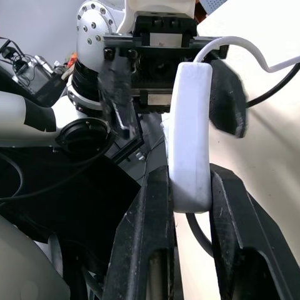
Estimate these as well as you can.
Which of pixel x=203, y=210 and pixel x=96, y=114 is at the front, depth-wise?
Pixel x=203, y=210.
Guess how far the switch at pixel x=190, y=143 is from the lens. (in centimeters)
Around 8.5 centimetres.
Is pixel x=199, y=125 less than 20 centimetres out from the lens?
Yes.
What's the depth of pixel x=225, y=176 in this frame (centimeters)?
Around 7.7 centimetres.
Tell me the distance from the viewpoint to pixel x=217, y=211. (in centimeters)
Around 7.1 centimetres.
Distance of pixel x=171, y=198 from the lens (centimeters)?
Around 7.5 centimetres.
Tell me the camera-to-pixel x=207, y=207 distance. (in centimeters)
Around 7.8 centimetres.
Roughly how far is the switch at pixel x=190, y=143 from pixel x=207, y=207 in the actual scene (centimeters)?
Around 2.2 centimetres.
